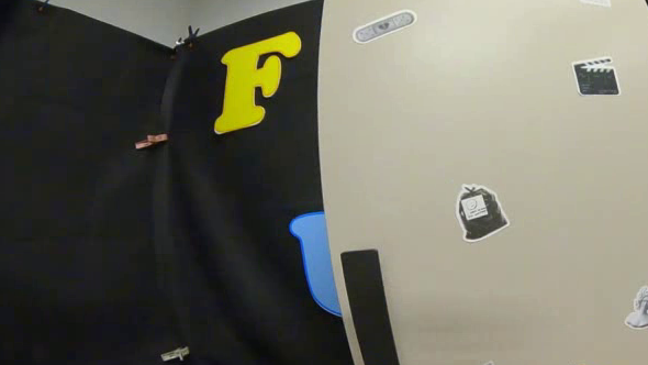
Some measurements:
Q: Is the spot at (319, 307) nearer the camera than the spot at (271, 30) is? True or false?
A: true
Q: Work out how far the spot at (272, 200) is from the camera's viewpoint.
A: 94.8 centimetres
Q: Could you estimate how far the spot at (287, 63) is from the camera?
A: 98.6 centimetres
